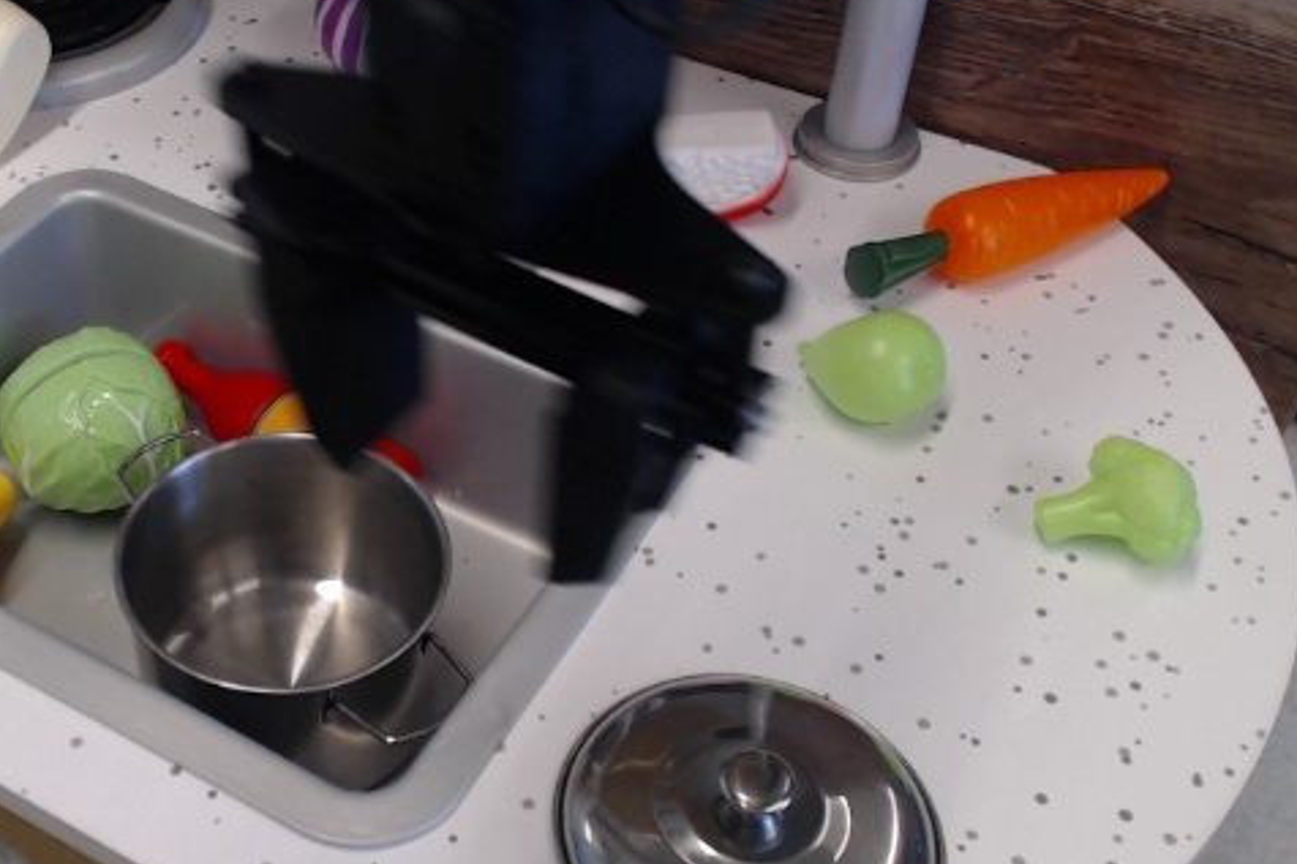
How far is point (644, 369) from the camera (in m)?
0.244
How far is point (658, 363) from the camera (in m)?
0.244
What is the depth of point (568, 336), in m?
0.256
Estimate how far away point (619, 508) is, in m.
0.261
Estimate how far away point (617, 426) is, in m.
0.247
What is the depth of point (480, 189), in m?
0.240
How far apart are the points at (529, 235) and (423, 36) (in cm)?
3.3
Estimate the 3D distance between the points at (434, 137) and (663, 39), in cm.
4.2
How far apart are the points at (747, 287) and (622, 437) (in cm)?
3.0
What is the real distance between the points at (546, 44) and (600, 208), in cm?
3.2
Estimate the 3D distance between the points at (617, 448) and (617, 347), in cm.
1.5
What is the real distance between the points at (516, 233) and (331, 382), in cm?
6.1
